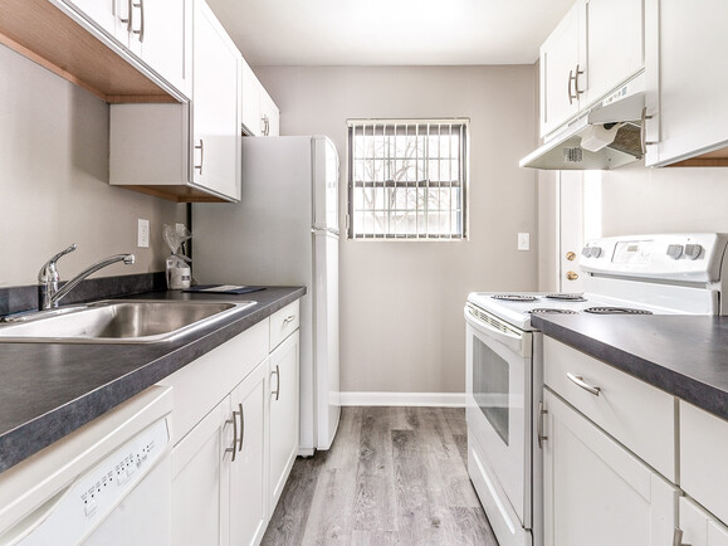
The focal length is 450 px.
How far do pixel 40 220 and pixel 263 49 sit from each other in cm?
204

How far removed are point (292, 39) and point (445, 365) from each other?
239 centimetres

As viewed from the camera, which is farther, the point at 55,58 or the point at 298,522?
the point at 298,522

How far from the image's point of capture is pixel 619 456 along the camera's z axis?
0.91 meters

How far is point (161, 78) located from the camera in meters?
1.50

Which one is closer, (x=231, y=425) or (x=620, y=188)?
(x=231, y=425)

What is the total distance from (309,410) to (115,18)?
6.09ft

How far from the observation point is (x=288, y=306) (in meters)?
2.05

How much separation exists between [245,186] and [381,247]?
1.14 m

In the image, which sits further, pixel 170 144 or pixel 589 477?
pixel 170 144

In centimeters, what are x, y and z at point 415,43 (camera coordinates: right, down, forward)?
(33, -145, 283)

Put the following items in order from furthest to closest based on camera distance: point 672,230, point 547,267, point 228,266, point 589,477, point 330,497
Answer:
point 547,267 → point 228,266 → point 330,497 → point 672,230 → point 589,477

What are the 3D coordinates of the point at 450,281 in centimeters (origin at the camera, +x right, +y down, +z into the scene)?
(62, 6, 318)

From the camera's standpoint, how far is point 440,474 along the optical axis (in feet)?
7.22

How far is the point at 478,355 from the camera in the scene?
6.40 feet

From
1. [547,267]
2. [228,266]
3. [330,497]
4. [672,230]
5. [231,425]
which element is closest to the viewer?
[231,425]

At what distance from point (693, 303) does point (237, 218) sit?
79.4 inches

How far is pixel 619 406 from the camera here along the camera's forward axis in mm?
909

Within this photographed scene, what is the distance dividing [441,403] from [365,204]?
1518 mm

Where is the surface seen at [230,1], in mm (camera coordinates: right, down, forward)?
(-713, -1450, 2402)

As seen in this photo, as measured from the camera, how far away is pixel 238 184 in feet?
7.36

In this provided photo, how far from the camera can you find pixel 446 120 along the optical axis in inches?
124

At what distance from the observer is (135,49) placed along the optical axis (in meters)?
1.32
